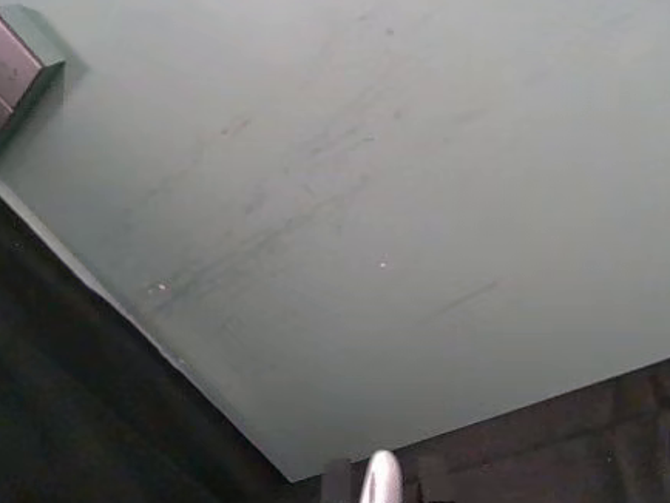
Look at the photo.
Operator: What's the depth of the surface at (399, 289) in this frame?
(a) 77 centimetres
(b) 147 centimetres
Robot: (a)
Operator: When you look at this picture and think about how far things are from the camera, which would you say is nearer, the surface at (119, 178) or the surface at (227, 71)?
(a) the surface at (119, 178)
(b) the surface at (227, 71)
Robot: (b)
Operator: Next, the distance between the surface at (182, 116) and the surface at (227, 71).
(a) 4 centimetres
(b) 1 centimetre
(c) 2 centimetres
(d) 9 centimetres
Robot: (d)
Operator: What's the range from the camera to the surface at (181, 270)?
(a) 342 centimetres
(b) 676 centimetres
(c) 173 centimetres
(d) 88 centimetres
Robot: (d)
